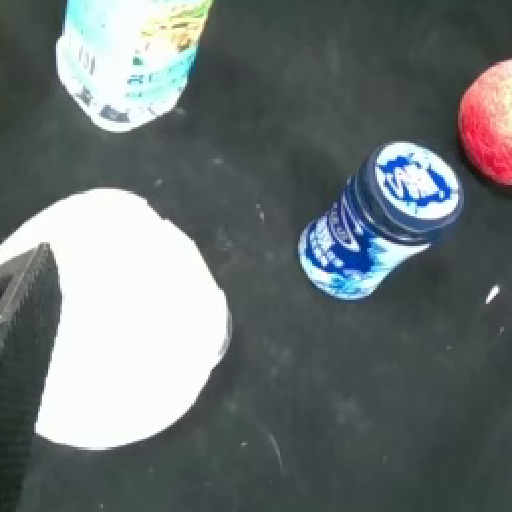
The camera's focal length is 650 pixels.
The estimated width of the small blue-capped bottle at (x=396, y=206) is 4.3 cm.
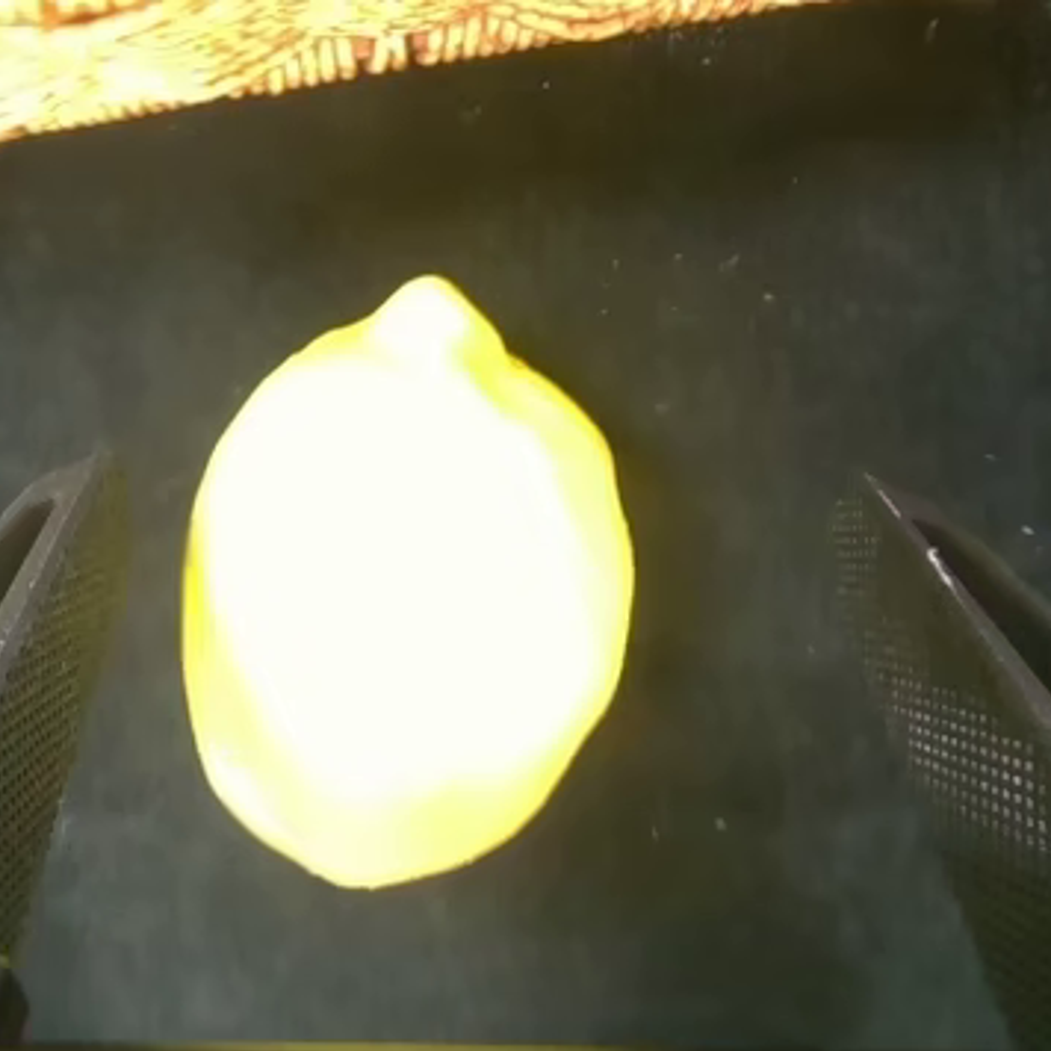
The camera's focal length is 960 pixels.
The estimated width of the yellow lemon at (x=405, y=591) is 7.0 cm.
